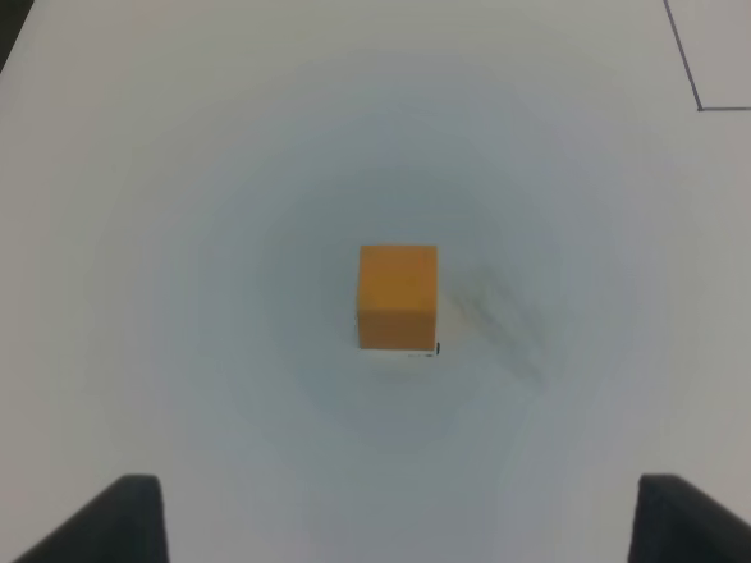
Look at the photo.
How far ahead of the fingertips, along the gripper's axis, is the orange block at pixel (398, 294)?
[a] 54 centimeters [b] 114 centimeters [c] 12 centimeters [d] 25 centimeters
d
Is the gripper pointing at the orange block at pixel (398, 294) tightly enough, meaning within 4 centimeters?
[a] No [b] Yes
a
